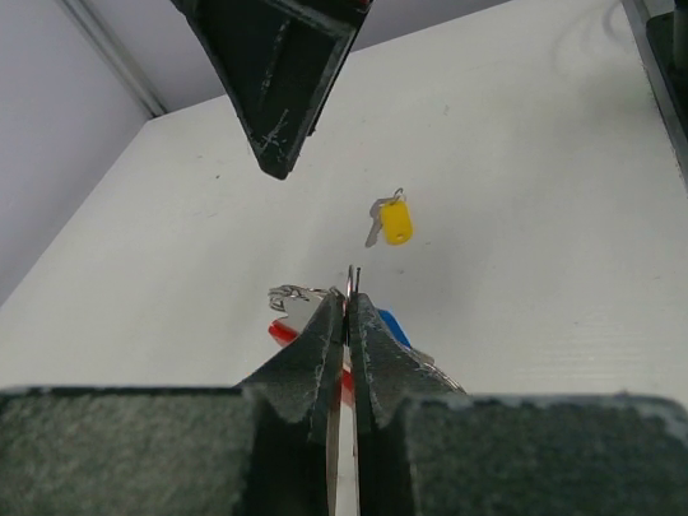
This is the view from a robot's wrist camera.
**Question:** Please report the distance between the lens and the spot at column 57, row 166. No need to be exact.
**Answer:** The spot at column 57, row 166 sits about 711 millimeters away.

**Question:** what is distance of the spot at column 1, row 361 to the camera
No need to be exact.
**Answer:** It's roughly 514 millimeters from the lens.

**Question:** The spot at column 136, row 125 is how far from the camera? No need to be exact.
**Answer:** Depth: 845 millimeters.

**Question:** what depth is the spot at column 292, row 138 at
No need to be exact.
**Answer:** Maybe 219 millimeters.

**Question:** Find the real distance, not the image one, between the spot at column 292, row 138 and the spot at column 1, row 361. No need to be exact.
**Answer:** The distance is about 469 millimeters.

